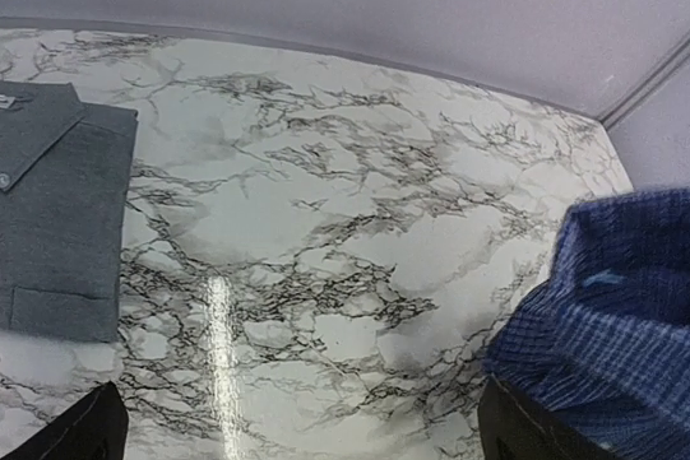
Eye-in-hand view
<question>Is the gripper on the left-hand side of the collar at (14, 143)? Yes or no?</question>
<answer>No.</answer>
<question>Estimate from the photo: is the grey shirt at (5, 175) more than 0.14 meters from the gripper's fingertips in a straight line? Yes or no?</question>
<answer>Yes.</answer>
